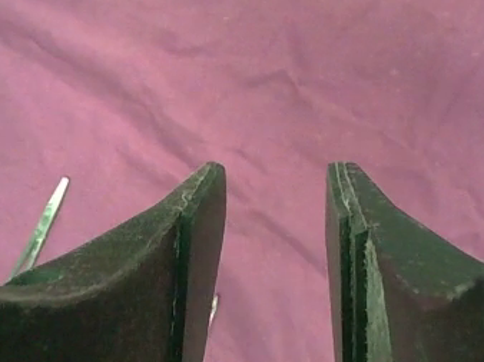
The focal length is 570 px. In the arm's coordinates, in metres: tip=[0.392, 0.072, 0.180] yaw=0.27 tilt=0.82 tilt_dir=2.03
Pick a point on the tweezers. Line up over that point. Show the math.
Tweezers: pixel (43, 223)
Spot straight below the gripper: (340, 117)
Error right in the image ~ -0.184 m
Error up in the image ~ -0.069 m
Image right, in the arm's axes = (cos(yaw), sin(yaw)) = (cos(0.27), sin(0.27)) = (0.964, 0.267)
Image up, in the arm's axes = (-sin(yaw), cos(yaw)) = (-0.267, 0.964)
Move = error right * image right + error up * image up = -0.184 * (0.964, 0.267) + (-0.069) * (-0.267, 0.964) = (-0.159, -0.116) m
Goal = tip + move = (0.392, 0.072) + (-0.159, -0.116) = (0.233, -0.044) m
Distance to move = sqrt((-0.159)**2 + (-0.116)**2) = 0.197 m
Lined up to begin with (within 0.02 m)? 0.197 >= 0.02, so no
